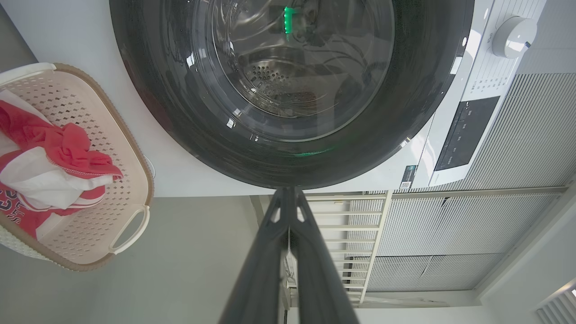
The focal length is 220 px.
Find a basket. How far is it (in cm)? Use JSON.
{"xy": [77, 243], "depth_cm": 36.2}
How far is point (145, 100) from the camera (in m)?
0.36
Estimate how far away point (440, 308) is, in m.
2.33
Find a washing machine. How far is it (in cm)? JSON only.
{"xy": [333, 96], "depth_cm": 38.9}
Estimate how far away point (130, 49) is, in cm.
31.5
